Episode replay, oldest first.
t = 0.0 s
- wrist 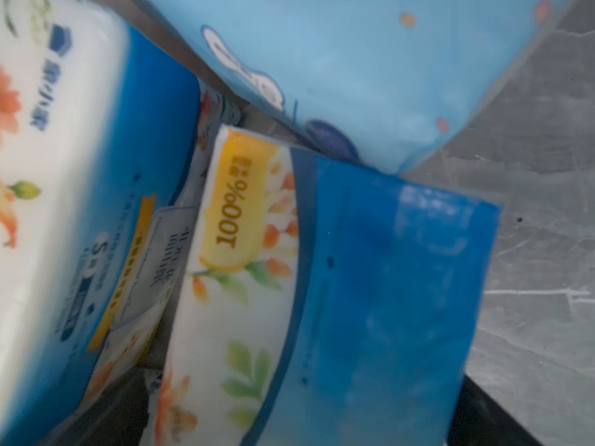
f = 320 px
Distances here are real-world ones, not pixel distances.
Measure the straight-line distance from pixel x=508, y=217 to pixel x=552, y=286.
My estimate is 3 cm.
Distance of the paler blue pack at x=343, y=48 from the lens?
Depth: 6 cm.
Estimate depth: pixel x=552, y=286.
Approximately 15 cm.
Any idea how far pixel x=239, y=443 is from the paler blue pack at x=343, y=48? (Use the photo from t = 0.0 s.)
That's roughly 8 cm.
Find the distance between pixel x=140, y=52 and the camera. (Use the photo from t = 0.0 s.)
It's 8 cm away.
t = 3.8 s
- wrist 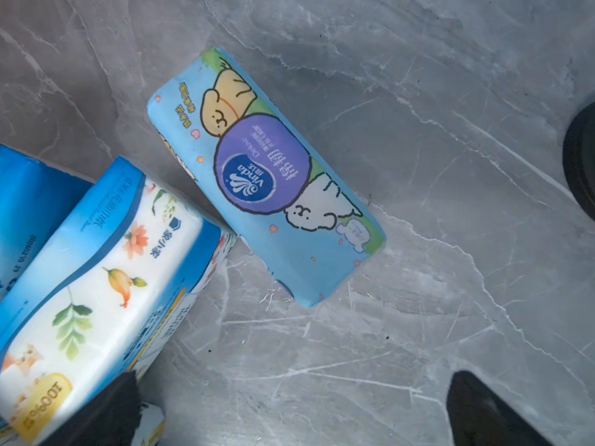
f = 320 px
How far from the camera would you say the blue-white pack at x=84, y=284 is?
That's 17 cm.
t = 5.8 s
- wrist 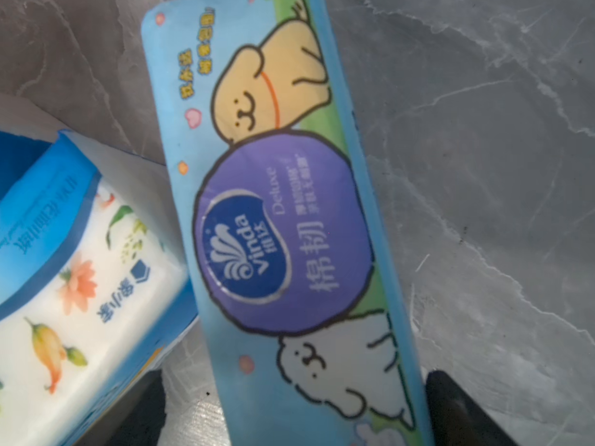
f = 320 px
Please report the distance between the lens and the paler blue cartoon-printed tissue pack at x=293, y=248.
Approximately 8 cm.
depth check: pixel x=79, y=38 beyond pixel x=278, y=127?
yes
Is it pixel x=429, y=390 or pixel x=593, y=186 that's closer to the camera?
Closer: pixel x=429, y=390
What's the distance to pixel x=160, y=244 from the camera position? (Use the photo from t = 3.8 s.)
I'd say 17 cm.
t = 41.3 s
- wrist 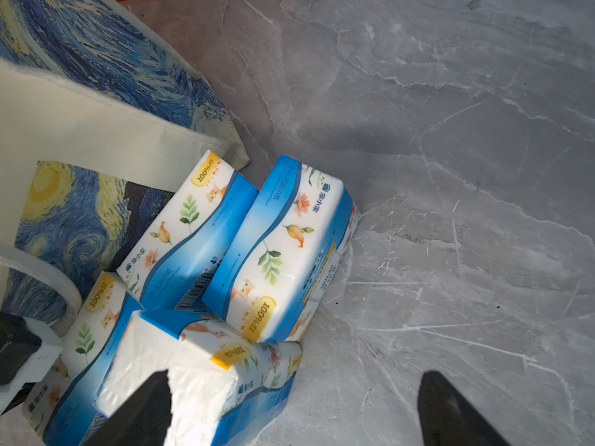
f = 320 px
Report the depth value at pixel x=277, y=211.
Around 26 cm.
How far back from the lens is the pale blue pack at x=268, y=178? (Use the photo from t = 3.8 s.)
Roughly 17 cm.
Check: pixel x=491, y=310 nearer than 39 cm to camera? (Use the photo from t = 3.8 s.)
yes
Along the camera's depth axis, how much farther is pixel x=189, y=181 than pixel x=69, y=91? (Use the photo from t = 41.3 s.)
Around 7 cm deeper.
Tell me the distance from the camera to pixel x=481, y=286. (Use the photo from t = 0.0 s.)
Estimated at 7 cm.
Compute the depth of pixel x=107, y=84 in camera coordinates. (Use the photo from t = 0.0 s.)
Around 7 cm.
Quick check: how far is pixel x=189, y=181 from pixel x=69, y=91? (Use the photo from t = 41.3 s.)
~11 cm
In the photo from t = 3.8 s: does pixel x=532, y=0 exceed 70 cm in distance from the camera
no
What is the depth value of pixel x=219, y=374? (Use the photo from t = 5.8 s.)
Somewhere near 9 cm.
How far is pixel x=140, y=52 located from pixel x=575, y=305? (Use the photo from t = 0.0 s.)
It's about 19 cm.
